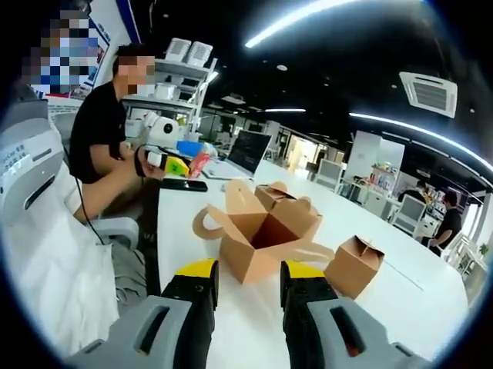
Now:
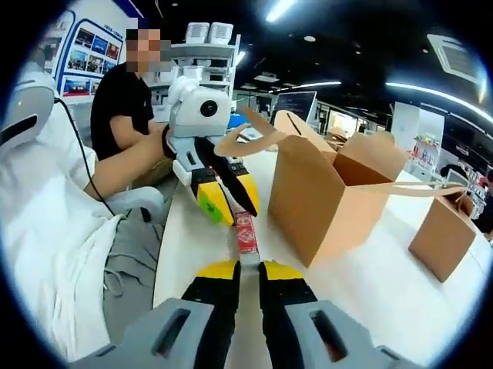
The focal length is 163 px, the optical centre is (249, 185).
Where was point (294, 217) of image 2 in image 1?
[233, 257]
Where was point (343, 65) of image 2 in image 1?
[309, 95]
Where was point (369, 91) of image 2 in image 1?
[332, 120]
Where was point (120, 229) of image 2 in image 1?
[114, 255]
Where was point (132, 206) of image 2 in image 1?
[114, 233]
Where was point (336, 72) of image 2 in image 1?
[301, 100]
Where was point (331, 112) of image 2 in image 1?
[292, 137]
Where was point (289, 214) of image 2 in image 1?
[231, 255]
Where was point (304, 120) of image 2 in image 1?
[258, 160]
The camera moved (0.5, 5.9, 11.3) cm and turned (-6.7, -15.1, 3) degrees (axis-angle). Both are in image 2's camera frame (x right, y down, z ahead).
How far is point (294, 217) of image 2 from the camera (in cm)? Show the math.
In image 1: (233, 257)
Lens distortion: too large to triangulate
Depth ≈ 14.4 cm
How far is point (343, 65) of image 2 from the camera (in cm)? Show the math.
In image 1: (309, 95)
Lens distortion: too large to triangulate
Depth ≈ 257.2 cm
